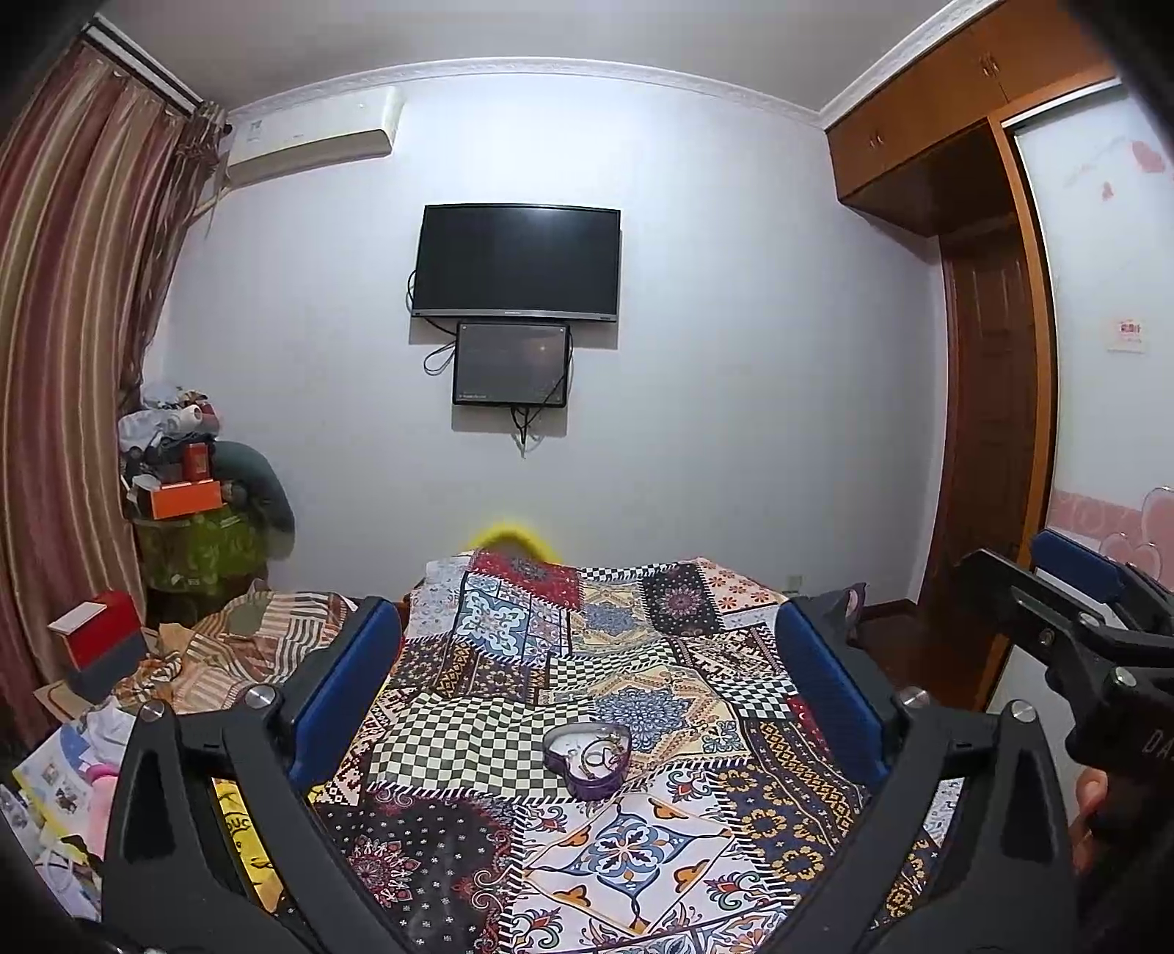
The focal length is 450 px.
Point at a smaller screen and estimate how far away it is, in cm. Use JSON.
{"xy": [512, 364], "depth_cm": 150.4}
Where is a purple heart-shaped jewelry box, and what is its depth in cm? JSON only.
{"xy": [588, 758], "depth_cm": 42.3}
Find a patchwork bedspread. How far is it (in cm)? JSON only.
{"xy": [631, 852], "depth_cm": 27.6}
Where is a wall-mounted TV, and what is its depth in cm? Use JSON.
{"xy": [516, 263], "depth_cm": 145.7}
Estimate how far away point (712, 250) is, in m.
1.591
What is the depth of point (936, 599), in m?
1.716
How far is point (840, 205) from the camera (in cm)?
161.7
